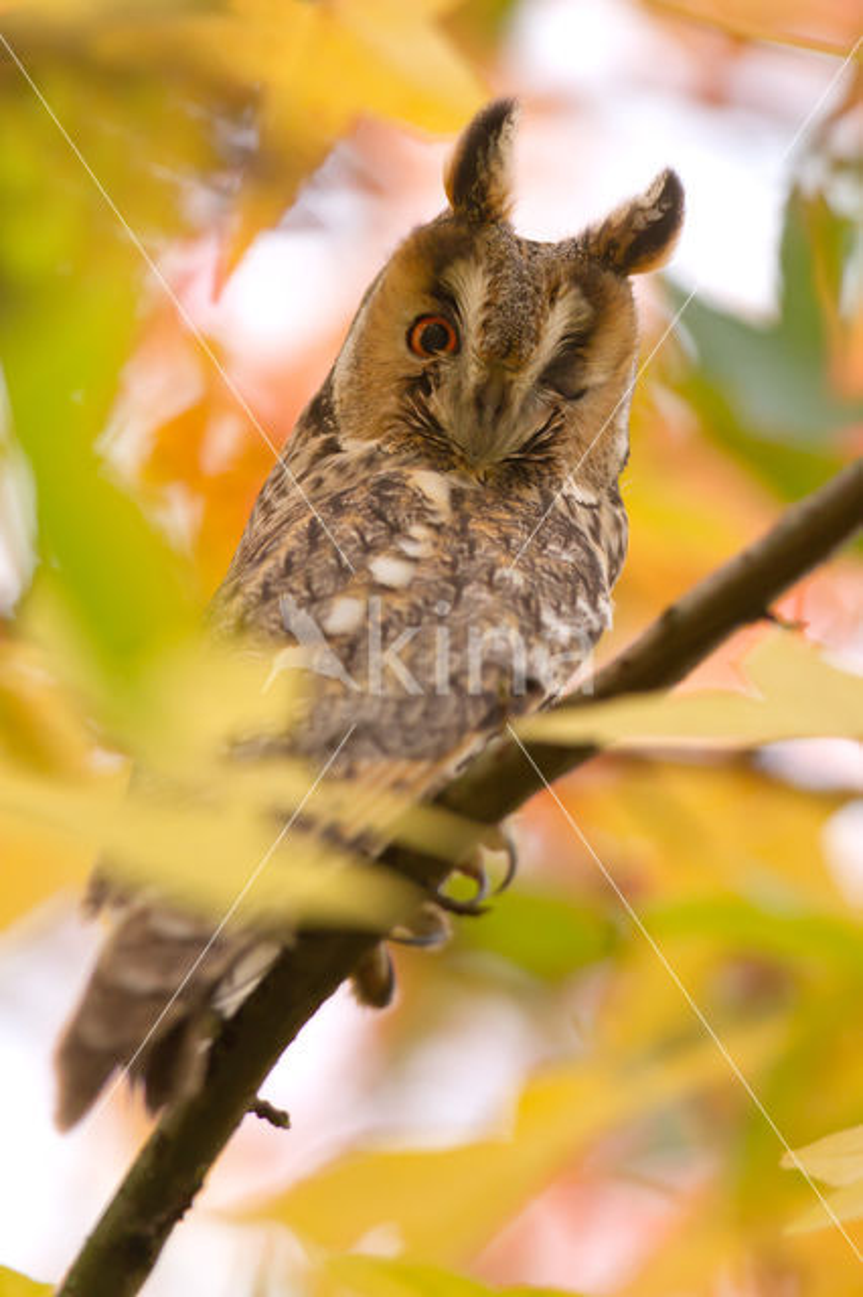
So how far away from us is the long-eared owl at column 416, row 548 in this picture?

~64.2 cm

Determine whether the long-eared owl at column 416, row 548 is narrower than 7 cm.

Nope

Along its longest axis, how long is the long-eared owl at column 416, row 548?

~35.0 cm

